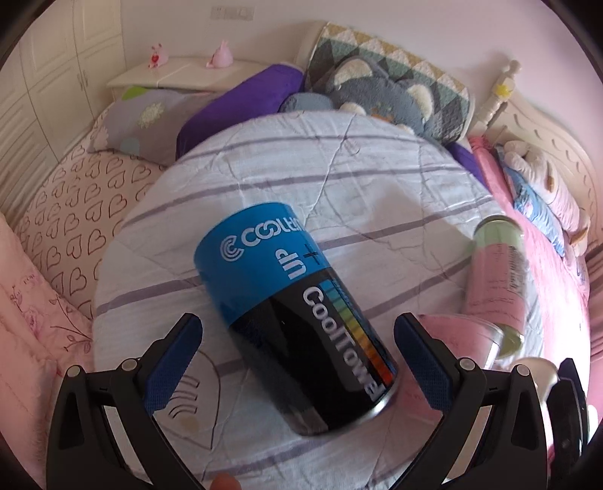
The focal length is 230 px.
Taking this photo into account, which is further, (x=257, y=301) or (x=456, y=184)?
(x=456, y=184)

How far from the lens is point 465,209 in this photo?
250 mm

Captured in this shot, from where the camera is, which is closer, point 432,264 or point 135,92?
point 432,264

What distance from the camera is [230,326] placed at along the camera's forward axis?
9.9 cm

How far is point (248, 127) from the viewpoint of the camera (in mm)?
235

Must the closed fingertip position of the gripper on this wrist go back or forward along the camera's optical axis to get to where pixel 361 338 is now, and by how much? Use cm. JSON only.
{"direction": "back", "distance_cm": 4.0}

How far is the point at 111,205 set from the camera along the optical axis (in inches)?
24.08

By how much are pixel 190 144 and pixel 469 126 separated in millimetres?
1154

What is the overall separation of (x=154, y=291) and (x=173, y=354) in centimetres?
7.5

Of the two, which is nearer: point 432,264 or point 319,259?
point 319,259

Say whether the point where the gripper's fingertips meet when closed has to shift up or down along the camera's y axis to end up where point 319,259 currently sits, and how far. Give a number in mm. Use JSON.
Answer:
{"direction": "up", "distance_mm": 29}

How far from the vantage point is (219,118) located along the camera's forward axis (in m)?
0.464

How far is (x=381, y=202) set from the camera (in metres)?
0.214

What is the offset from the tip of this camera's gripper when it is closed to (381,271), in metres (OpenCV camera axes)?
(0.069, -0.016, 0.047)

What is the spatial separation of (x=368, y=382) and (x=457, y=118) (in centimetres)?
102.9

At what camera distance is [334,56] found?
65.3 centimetres

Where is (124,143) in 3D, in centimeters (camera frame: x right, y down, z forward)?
(-70.7, -43.0, 68.8)

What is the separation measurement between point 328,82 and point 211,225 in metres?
0.790

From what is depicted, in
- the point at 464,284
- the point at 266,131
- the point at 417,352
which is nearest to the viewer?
the point at 417,352

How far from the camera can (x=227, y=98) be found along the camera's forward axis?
50.8 cm

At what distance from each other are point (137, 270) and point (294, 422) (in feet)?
0.462

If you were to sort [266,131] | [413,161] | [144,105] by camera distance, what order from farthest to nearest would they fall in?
[144,105] > [413,161] > [266,131]

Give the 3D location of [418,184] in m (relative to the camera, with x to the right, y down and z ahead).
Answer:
(0.147, -0.077, 0.246)

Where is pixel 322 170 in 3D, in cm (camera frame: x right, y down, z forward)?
(2.6, -7.7, 21.9)

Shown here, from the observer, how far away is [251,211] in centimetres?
10.7

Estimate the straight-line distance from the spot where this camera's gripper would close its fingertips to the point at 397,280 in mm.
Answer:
95

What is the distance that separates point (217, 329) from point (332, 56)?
0.959 m
